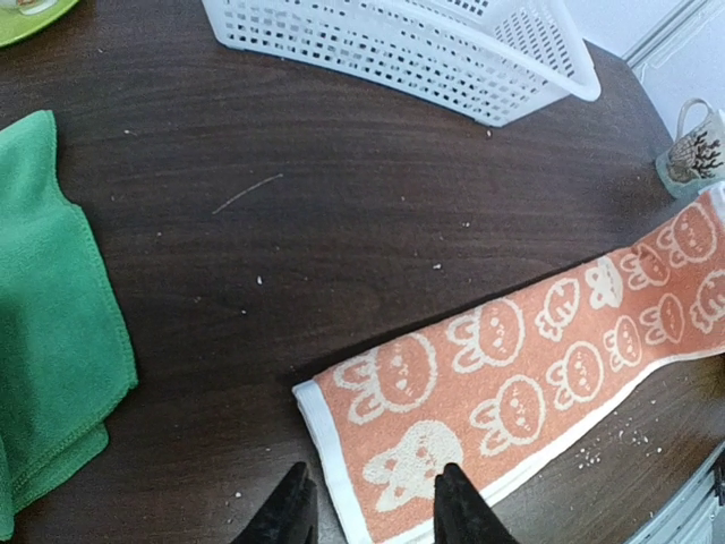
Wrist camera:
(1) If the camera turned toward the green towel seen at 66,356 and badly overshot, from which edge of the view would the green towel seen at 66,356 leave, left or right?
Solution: Right
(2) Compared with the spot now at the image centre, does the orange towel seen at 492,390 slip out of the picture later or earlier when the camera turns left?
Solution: Earlier
